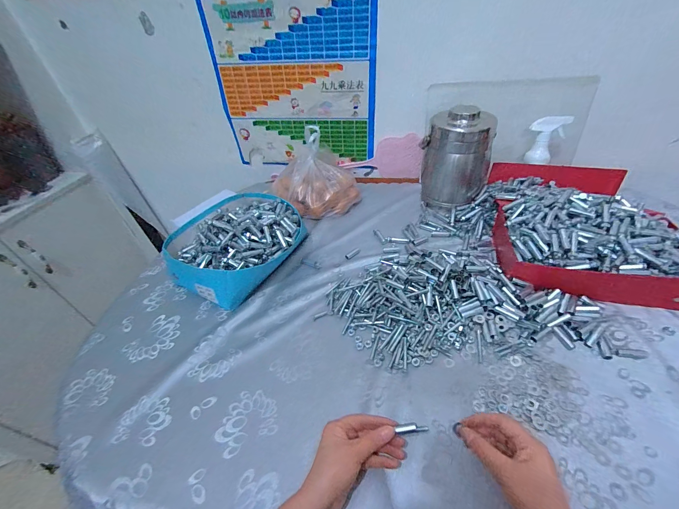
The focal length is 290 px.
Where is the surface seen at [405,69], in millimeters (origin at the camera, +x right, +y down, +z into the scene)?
(173, -486, 763)

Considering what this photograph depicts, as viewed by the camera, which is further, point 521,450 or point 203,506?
point 203,506

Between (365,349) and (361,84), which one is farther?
(361,84)

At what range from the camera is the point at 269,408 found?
44.1cm

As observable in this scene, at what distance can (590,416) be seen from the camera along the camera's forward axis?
15.54 inches

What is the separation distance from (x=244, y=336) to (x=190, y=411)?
135 mm

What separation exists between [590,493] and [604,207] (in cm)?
47.0

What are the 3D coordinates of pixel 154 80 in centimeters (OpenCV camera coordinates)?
(-72.5, -68.2, 113.5)

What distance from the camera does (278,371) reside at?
484 mm

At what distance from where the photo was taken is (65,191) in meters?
1.00

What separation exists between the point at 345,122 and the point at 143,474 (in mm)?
886

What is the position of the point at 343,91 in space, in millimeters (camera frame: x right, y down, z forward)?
(12, -453, 808)

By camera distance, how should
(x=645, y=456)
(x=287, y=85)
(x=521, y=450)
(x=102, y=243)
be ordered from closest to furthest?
(x=521, y=450) < (x=645, y=456) < (x=287, y=85) < (x=102, y=243)

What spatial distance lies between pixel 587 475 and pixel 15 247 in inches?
55.05

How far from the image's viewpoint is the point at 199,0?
743 mm

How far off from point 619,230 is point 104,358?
0.96m

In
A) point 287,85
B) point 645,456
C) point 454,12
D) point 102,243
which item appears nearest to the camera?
point 645,456

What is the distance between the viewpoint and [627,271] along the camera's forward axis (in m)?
0.48

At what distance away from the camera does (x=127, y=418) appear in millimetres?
446

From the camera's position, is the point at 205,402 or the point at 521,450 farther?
the point at 205,402

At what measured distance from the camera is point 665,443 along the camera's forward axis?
366mm

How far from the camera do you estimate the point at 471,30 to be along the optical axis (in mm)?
702

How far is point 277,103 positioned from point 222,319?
2.135 feet
